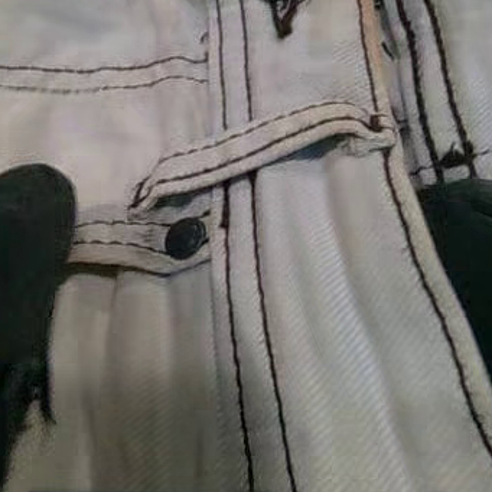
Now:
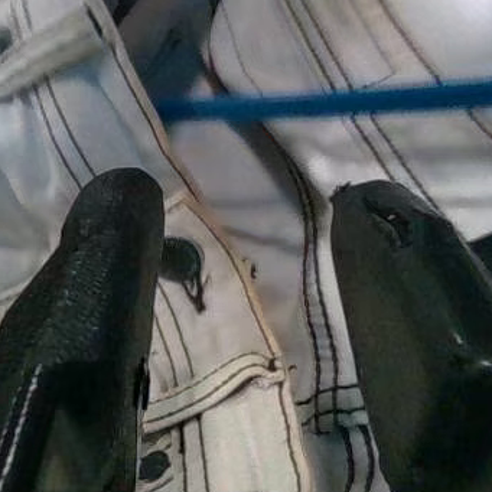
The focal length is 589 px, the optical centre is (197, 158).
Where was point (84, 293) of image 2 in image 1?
on the gripper
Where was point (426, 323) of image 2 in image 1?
on the gripper
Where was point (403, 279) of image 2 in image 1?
on the gripper
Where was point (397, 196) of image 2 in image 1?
on the gripper
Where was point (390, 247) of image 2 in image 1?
on the gripper
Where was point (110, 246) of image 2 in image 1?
on the gripper
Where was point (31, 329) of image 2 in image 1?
on the gripper
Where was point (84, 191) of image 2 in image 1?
on the gripper
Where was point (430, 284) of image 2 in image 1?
on the gripper
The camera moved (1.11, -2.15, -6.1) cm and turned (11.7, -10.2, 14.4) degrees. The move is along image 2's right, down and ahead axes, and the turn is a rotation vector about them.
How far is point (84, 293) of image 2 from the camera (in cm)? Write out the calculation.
Same point in image 1: it moves with the camera, so can't triangulate
Depth by eye: about 6.6 cm
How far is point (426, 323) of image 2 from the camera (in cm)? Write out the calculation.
Same point in image 1: it moves with the camera, so can't triangulate
Depth by eye: about 6.5 cm
